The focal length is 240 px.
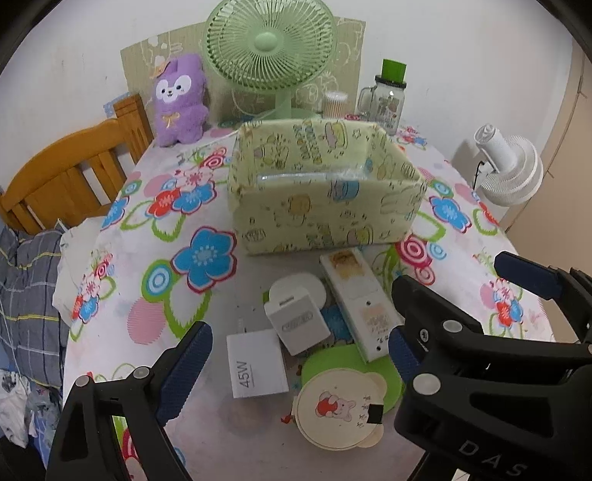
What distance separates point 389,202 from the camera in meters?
0.217

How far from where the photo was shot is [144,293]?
234 mm

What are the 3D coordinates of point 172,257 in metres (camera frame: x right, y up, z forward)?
(-0.155, -0.019, 0.267)

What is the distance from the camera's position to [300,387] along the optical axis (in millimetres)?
178

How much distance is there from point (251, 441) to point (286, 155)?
0.346m

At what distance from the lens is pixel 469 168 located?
767 mm

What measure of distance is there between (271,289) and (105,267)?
9.91 inches

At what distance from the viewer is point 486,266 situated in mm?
259

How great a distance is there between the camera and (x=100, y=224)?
1.320 feet

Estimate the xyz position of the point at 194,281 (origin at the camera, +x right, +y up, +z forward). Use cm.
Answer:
(-11.5, -4.5, 24.6)

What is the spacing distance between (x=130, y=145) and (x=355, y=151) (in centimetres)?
56.9

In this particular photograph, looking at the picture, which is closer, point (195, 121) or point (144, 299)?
point (144, 299)

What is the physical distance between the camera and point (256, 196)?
0.633 feet

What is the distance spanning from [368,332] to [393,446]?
117 mm

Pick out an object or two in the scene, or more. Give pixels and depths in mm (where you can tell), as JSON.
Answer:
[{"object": "green desk fan", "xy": [271, 40]}, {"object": "round bear-print mirror", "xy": [340, 408]}, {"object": "yellow-green cartoon-print storage box", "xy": [319, 216], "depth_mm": 223}, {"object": "white plug adapter", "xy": [297, 323], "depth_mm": 179}, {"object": "wooden chair", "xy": [66, 175]}]

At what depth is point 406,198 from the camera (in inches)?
8.52

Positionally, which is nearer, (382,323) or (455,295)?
(382,323)

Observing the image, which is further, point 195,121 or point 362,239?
point 195,121
